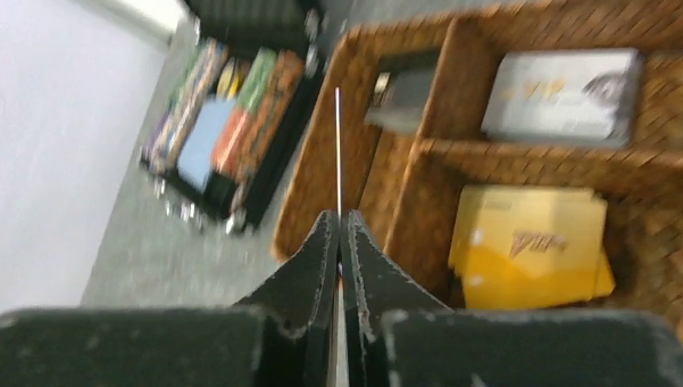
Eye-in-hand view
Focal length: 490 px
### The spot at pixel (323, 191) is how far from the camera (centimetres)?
39.2

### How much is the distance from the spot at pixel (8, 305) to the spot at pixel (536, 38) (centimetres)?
82.8

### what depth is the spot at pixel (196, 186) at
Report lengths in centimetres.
57.8

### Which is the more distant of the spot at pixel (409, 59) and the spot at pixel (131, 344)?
spot at pixel (409, 59)

